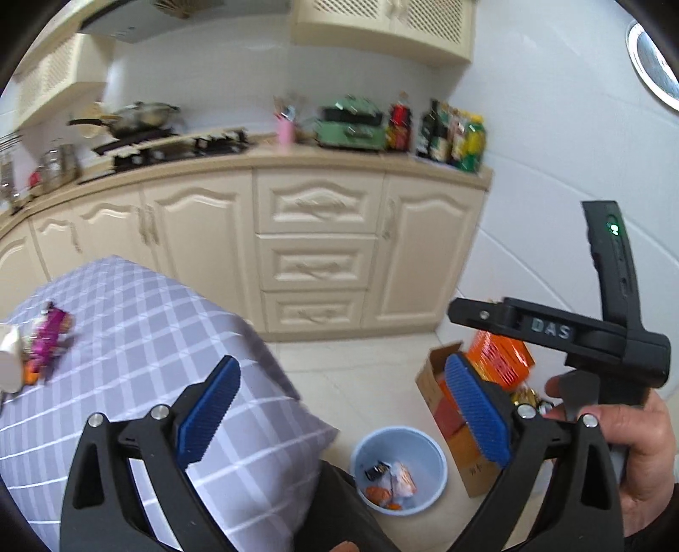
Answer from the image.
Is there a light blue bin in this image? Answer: Yes.
